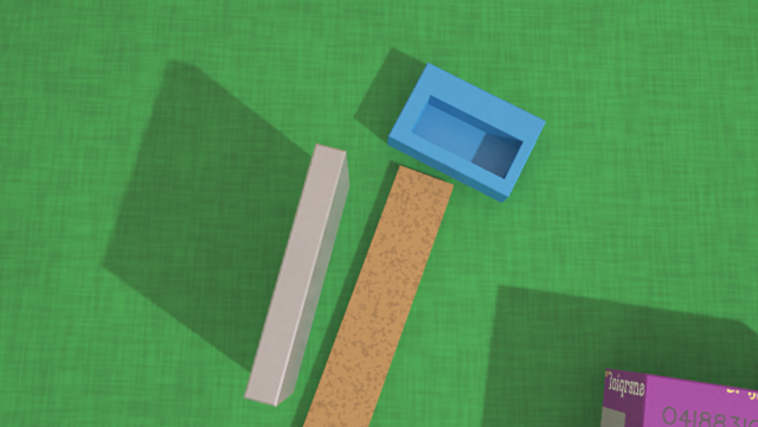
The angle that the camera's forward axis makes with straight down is 10 degrees.
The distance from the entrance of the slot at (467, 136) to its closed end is 14 millimeters.
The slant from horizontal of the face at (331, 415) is 0 degrees.
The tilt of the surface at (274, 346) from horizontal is 0 degrees.
